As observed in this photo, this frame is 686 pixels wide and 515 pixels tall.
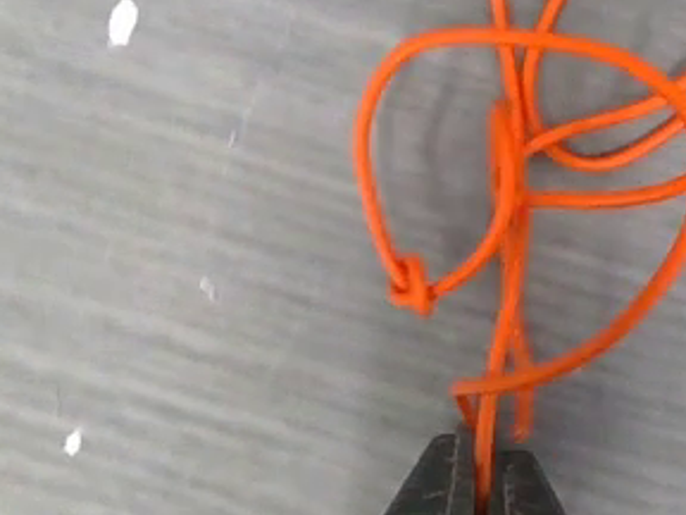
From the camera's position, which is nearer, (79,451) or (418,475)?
(418,475)

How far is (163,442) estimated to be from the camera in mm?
159

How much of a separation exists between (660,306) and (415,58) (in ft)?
0.157

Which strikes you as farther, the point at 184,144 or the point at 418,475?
the point at 184,144

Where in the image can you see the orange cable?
(506, 206)

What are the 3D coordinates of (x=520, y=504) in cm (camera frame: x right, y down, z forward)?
(2.0, 2.7, 11.2)

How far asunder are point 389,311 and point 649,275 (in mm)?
37

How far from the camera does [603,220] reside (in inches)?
5.49

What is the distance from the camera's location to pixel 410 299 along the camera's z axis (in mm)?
146

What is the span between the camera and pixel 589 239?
14.0 cm

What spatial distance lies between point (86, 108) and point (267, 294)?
0.036m

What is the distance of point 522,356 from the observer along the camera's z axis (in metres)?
0.143

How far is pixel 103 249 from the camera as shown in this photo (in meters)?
0.155

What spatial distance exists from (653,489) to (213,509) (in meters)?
0.067

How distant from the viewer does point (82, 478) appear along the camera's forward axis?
16.3cm

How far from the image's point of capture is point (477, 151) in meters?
0.141

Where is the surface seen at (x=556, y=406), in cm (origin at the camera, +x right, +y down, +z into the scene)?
(3.1, 2.2, 14.5)
